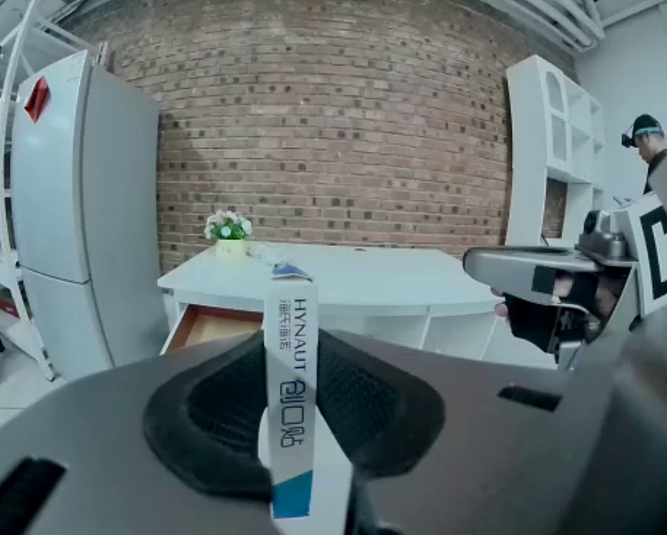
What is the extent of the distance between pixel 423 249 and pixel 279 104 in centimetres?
111.4

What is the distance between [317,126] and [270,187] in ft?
1.286

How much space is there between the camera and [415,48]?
877 millimetres

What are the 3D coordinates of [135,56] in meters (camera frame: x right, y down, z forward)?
(-1.063, -1.177, 0.551)

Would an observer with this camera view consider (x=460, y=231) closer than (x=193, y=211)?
No

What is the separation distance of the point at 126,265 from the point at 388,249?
4.223 ft

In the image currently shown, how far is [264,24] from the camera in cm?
68.3

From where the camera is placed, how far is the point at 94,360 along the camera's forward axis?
0.579m

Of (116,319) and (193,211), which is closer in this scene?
(116,319)

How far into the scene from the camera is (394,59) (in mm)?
884

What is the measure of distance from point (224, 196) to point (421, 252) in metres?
1.097

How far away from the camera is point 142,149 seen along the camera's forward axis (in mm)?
656

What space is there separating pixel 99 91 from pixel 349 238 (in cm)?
128.7

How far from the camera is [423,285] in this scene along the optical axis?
0.800 m

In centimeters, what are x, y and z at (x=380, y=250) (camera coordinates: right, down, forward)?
(24.2, -8.3, 115.7)

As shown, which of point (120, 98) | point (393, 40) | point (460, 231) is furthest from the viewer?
point (460, 231)

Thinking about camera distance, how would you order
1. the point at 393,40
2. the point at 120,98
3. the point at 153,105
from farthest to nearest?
the point at 393,40 > the point at 153,105 > the point at 120,98

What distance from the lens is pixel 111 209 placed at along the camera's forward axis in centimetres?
55.5

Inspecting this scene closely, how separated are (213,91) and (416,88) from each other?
1.090 m

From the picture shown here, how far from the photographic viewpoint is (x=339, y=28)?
770mm

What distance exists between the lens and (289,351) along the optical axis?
0.314 feet

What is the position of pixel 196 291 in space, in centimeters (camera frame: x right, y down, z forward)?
(-37.3, 7.9, 53.7)
